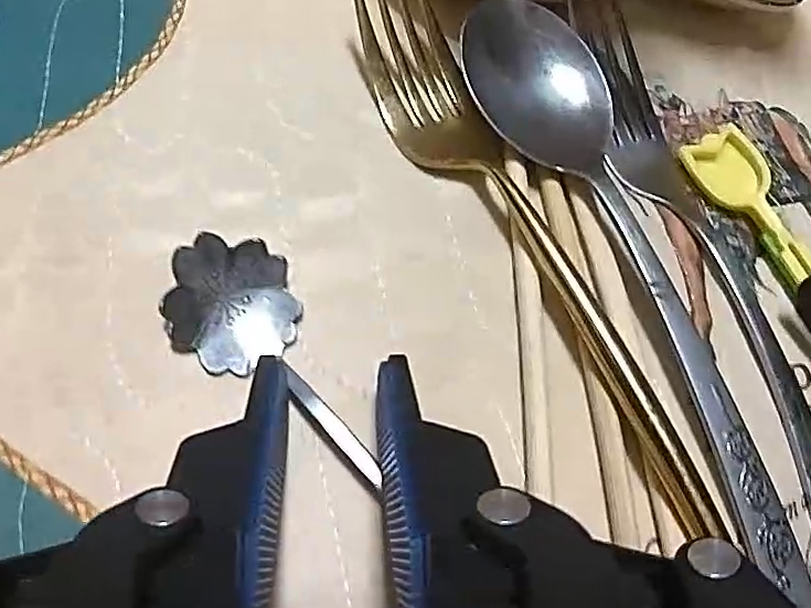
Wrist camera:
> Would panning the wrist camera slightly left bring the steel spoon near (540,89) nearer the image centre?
no
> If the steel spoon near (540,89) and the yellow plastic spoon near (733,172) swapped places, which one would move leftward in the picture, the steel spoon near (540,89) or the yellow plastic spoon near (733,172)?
the yellow plastic spoon
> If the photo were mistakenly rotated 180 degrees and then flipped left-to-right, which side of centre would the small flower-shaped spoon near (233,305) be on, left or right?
left
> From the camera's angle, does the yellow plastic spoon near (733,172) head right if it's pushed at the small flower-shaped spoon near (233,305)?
no
